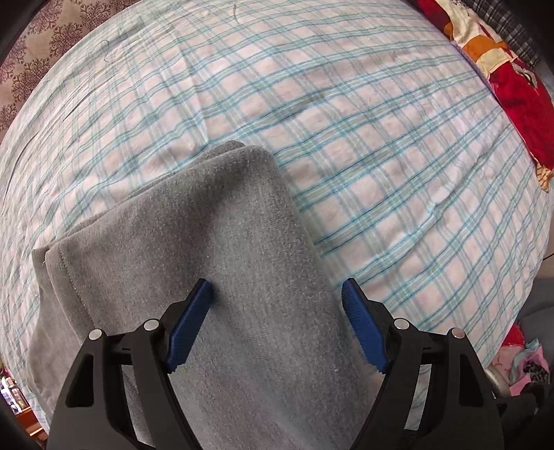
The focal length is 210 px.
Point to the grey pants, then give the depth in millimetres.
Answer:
242,260, 109 mm
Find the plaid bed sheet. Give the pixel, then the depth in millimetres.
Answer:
381,138, 145 mm
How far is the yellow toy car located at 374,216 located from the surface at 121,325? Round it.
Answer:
not visible
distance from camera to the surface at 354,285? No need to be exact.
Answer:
about 103 mm
